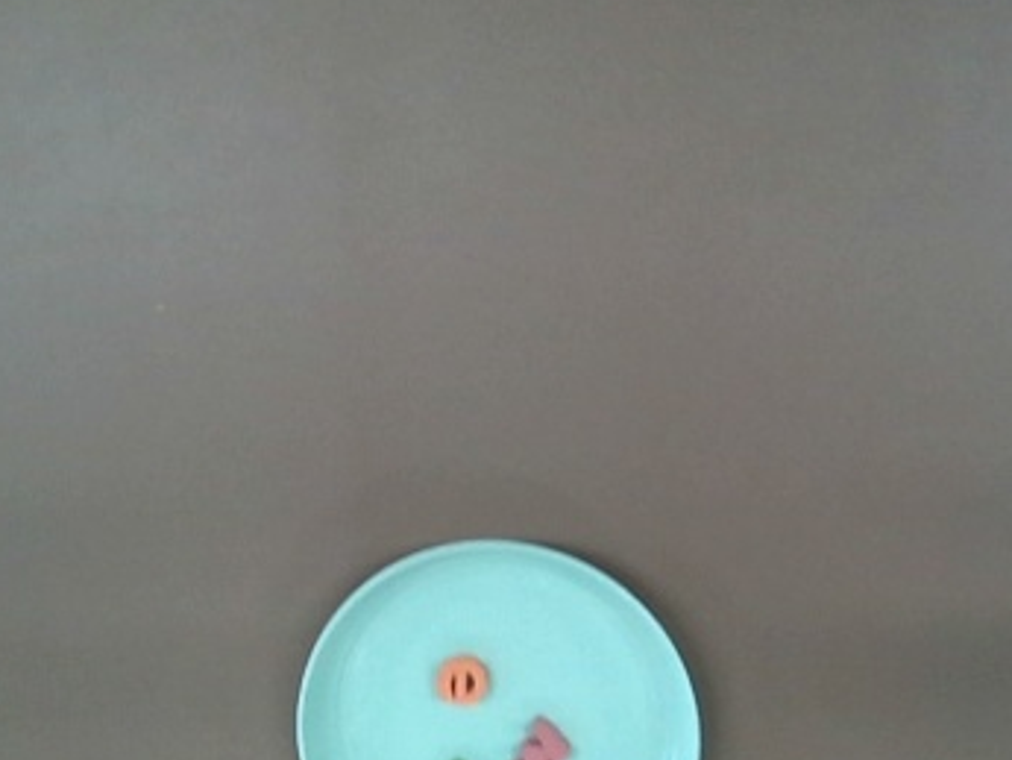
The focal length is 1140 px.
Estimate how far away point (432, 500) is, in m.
0.564
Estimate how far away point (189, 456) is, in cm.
57.3
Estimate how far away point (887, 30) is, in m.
0.512
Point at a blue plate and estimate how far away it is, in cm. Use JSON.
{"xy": [573, 655], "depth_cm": 56.3}
